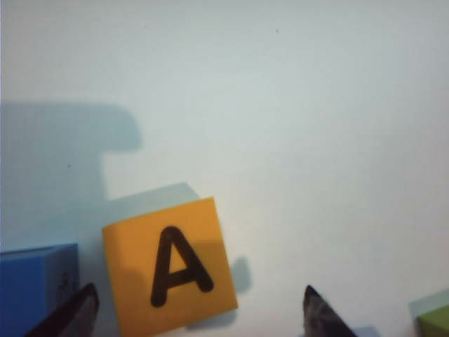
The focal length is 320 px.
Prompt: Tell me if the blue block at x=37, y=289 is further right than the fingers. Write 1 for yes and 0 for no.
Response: 0

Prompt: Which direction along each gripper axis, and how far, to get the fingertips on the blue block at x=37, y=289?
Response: left by 67 mm; down by 23 mm; forward by 22 mm

